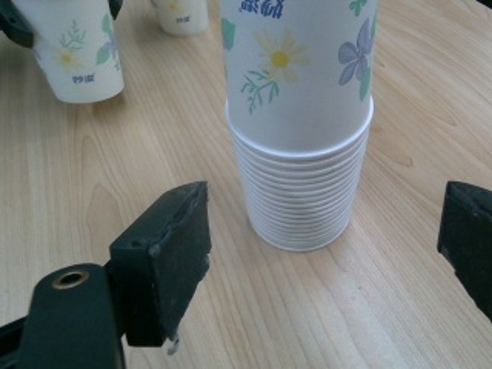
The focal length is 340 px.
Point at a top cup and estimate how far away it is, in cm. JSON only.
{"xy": [297, 42], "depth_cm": 11.1}
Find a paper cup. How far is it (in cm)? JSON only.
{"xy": [74, 42], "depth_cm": 23.6}
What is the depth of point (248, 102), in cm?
13.4
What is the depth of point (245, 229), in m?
0.230
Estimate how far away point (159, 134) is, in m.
0.285
